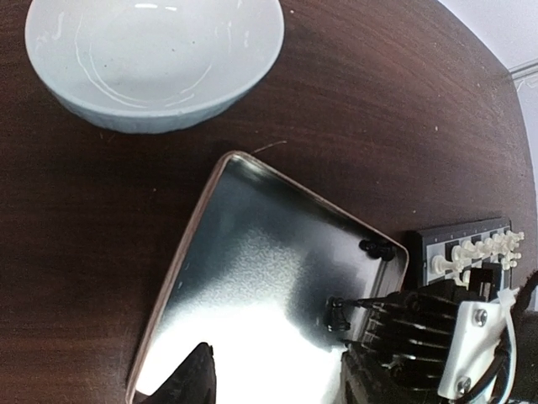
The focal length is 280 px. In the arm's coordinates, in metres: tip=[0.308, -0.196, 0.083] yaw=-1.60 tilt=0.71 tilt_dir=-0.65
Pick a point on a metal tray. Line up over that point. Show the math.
Metal tray: pixel (267, 250)
Where the gripper would land: (223, 314)
Gap right in the image ~ 0.028 m
Gap up in the image ~ 0.039 m
Image right, in the arm's axes = (cos(yaw), sin(yaw)) = (cos(-1.60), sin(-1.60)) = (-0.029, -1.000)
Image up, in the arm's axes = (-sin(yaw), cos(yaw)) = (1.000, -0.029)
Move = gap right * image right + gap up * image up = 0.028 * (-0.029, -1.000) + 0.039 * (1.000, -0.029) = (0.038, -0.029) m
New position = tip + move = (0.308, -0.196) + (0.038, -0.029) = (0.346, -0.225) m
Length of the move = sqrt(0.038**2 + (-0.029)**2) = 0.048 m
Lined up before moving (within 0.02 m)? 0.048 >= 0.02, so no
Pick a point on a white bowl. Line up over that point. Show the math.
White bowl: pixel (157, 66)
Where the gripper would land: (223, 314)
Gap right in the image ~ -0.052 m
Gap up in the image ~ 0.143 m
Image right, in the arm's axes = (cos(yaw), sin(yaw)) = (cos(-1.60), sin(-1.60)) = (-0.029, -1.000)
Image up, in the arm's axes = (-sin(yaw), cos(yaw)) = (1.000, -0.029)
Move = gap right * image right + gap up * image up = -0.052 * (-0.029, -1.000) + 0.143 * (1.000, -0.029) = (0.145, 0.048) m
New position = tip + move = (0.308, -0.196) + (0.145, 0.048) = (0.453, -0.148) m
Length of the move = sqrt(0.145**2 + 0.048**2) = 0.153 m
Lined up before moving (within 0.02 m)? 0.153 >= 0.02, so no
